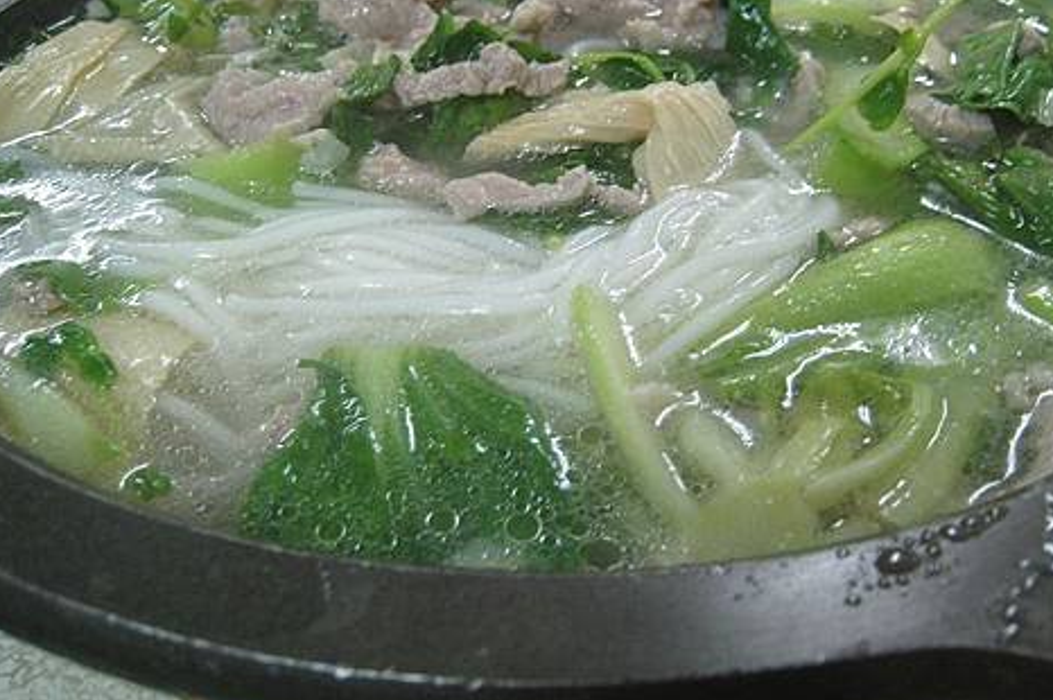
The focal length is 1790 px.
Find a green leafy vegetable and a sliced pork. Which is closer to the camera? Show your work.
Green leafy vegetable: at (414, 468), depth ≈ 31.8 cm
Sliced pork: at (486, 188), depth ≈ 38.8 cm
Compare the depths: 31.8 < 38.8
Closer to the camera: green leafy vegetable
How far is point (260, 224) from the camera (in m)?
0.388
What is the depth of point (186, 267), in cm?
37.2
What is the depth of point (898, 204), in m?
0.387
